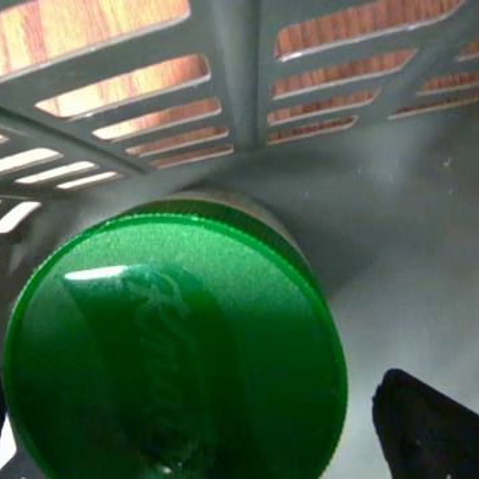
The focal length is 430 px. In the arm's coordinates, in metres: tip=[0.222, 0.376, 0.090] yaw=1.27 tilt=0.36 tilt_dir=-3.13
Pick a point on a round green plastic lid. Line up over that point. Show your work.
Round green plastic lid: pixel (177, 377)
Where the gripper would land: (180, 392)
Error right in the image ~ 0.000 m
Error up in the image ~ 0.009 m
Image right, in the arm's axes = (cos(yaw), sin(yaw)) = (cos(1.27), sin(1.27)) = (0.296, 0.955)
Image up, in the arm's axes = (-sin(yaw), cos(yaw)) = (-0.955, 0.296)
Move = error right * image right + error up * image up = 0.000 * (0.296, 0.955) + 0.009 * (-0.955, 0.296) = (-0.009, 0.003) m
New position = tip + move = (0.222, 0.376) + (-0.009, 0.003) = (0.213, 0.379) m
Distance to move = sqrt((-0.009)**2 + 0.003**2) = 0.009 m
Lined up to begin with (within 0.02 m)? 0.009 < 0.02, so yes
